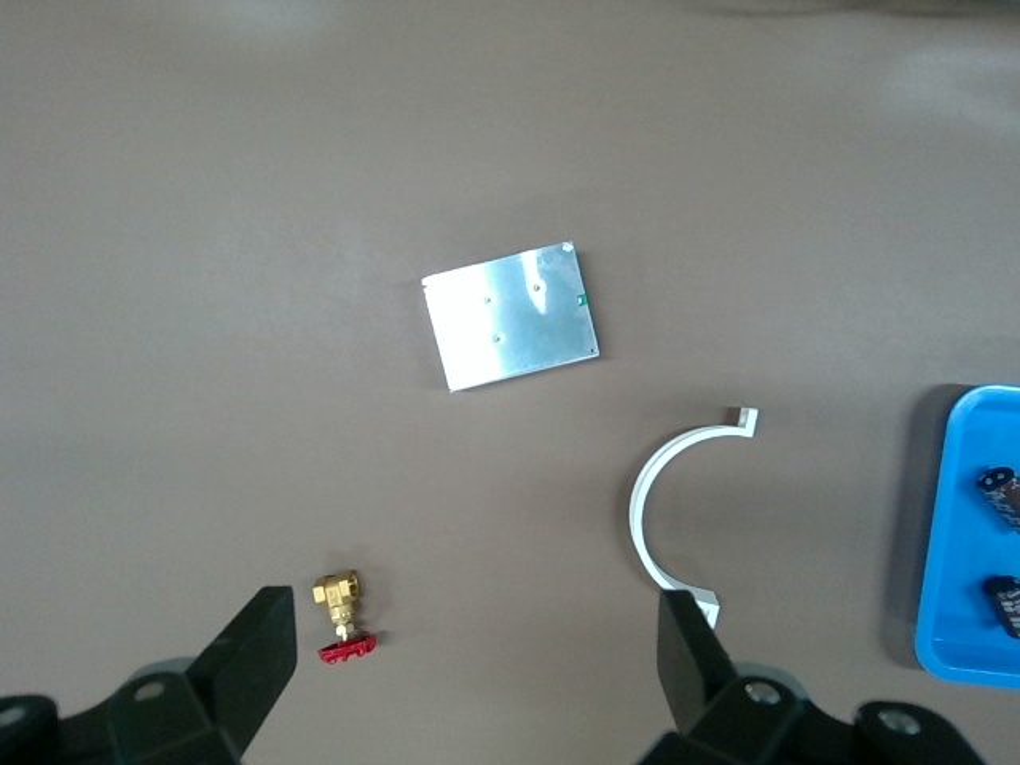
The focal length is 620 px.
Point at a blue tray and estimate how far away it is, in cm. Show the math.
Pixel: (961, 641)
Edges: (967, 394), (967, 681)
Size in pixels = 681 − 394 = 287 px
True size ≈ 25.2 cm
Distance = focal length × true size ÷ size in pixels = 620 × 25.2 ÷ 287 = 54.4 cm
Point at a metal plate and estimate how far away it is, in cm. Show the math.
Pixel: (512, 314)
Edges: (436, 334), (585, 298)
Size in pixels = √((585 − 436)² + (334 − 298)²) = 153 px
True size ≈ 12.8 cm
Distance = focal length × true size ÷ size in pixels = 620 × 12.8 ÷ 153 = 51.9 cm
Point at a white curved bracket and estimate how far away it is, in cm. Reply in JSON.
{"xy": [689, 439], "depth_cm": 53.5}
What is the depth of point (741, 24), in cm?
53.1
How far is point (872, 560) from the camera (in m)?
0.56
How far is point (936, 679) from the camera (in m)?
0.57
